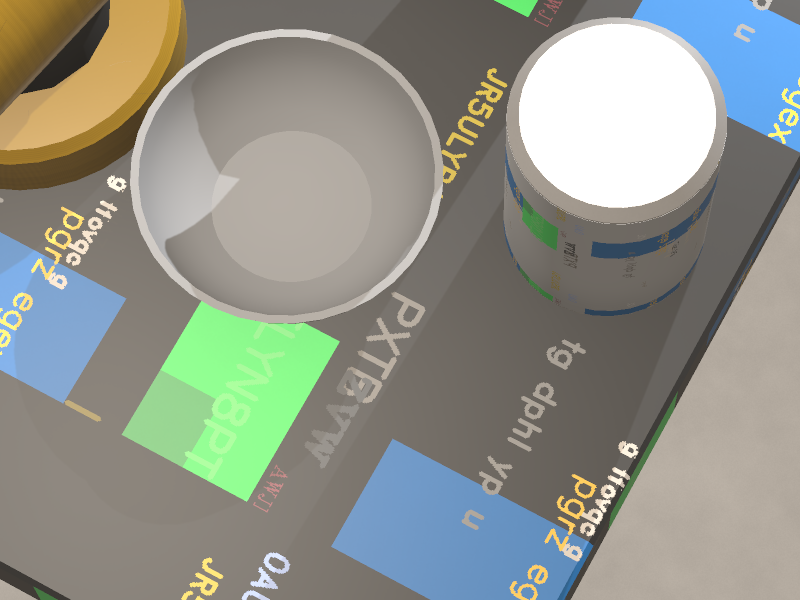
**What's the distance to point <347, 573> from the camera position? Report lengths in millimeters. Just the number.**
1145

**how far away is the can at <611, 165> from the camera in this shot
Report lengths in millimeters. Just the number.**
1073

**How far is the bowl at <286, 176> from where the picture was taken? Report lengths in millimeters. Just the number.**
1187

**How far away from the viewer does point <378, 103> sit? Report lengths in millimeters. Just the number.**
1177

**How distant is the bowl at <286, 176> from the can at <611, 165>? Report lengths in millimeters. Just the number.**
160

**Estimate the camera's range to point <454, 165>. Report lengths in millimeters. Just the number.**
1192

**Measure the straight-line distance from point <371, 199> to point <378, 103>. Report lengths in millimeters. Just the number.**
36

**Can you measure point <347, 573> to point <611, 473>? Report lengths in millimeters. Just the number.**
101

